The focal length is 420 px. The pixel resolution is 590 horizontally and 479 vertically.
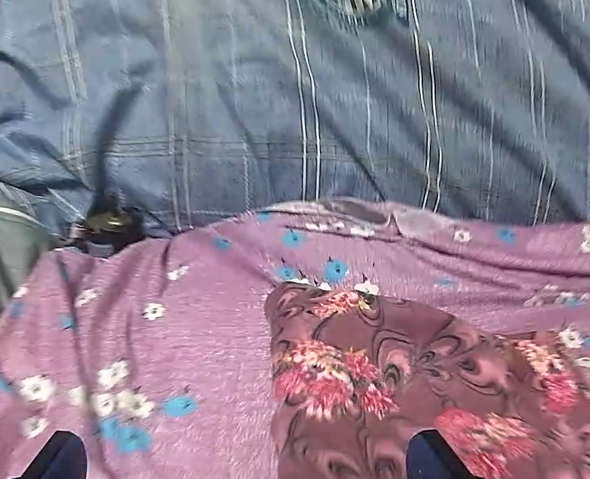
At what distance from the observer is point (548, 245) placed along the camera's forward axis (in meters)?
0.402

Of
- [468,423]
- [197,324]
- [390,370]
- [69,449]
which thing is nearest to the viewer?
[69,449]

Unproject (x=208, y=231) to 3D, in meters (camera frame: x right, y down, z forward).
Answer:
(-0.094, -0.010, 0.450)

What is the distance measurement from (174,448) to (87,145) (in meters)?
0.358

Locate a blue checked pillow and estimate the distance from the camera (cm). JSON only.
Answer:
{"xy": [333, 77], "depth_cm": 43.4}

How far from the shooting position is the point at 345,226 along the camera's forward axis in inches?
17.19

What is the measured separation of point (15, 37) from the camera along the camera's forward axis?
0.421m

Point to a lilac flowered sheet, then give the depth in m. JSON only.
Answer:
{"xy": [157, 349], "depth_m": 0.293}

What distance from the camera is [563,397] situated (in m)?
0.213

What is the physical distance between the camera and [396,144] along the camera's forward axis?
443mm

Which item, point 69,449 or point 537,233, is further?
point 537,233

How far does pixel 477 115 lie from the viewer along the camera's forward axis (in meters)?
0.433

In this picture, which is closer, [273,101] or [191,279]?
[191,279]

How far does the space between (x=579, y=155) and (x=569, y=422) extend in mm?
373

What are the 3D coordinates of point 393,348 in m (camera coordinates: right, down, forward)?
(0.058, 0.061, 0.233)

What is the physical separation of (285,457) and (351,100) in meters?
0.368

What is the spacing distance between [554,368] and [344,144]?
0.302m

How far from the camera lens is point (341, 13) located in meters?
0.422

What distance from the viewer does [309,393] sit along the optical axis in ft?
0.664
